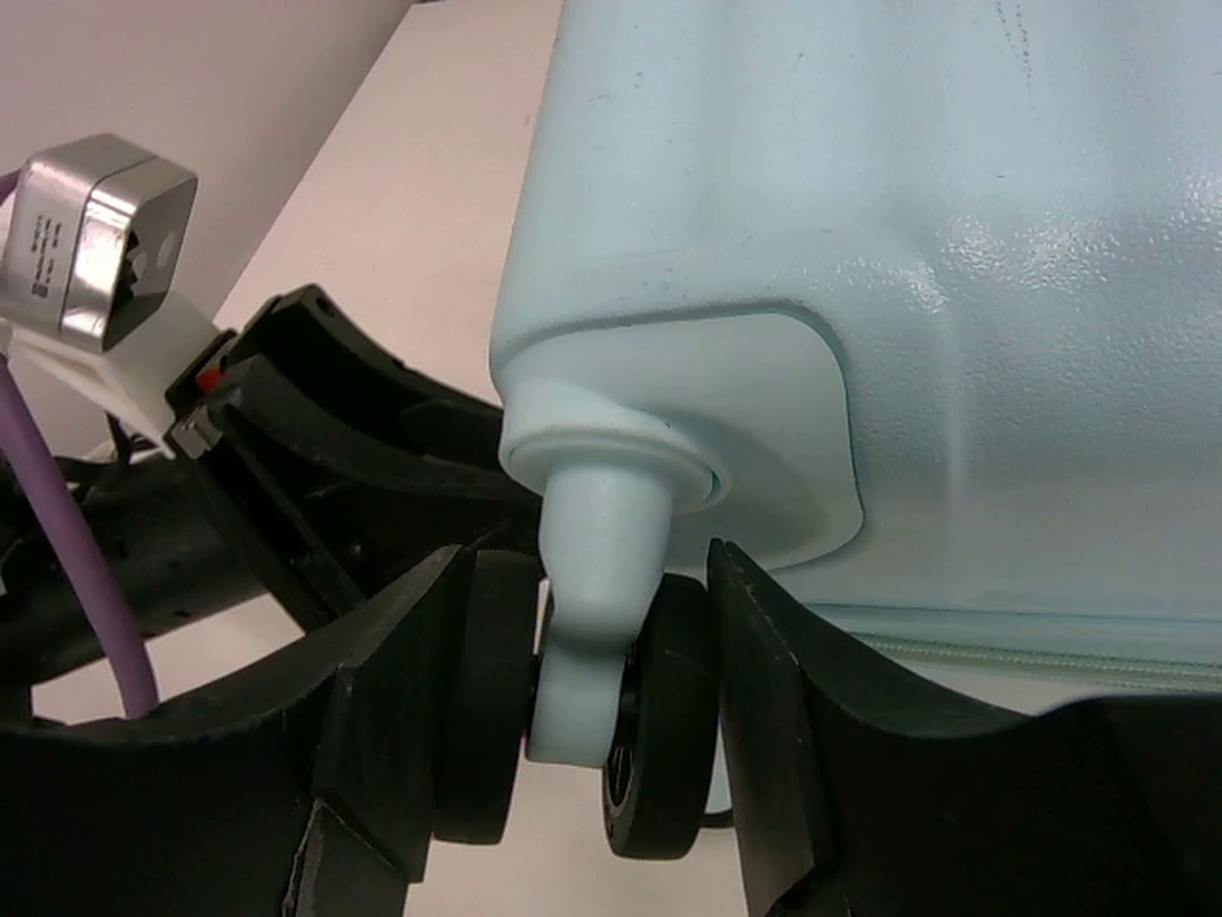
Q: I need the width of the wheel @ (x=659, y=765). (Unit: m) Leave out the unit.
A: 0.016
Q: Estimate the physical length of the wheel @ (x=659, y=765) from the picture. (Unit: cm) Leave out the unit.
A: 4.6
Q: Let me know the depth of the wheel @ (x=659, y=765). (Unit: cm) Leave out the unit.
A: 11.7
